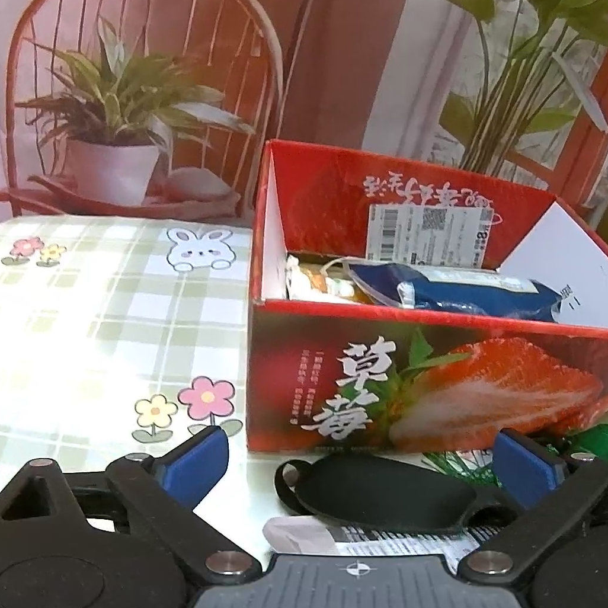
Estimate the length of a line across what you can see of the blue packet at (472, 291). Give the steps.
True span ≈ 17.7 cm
Endpoints: (351, 280), (560, 300)
Span in pixels = √((560 − 351)² + (300 − 280)²) = 210 px
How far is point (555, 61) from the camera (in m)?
0.464
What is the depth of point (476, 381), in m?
0.256
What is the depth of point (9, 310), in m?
0.310
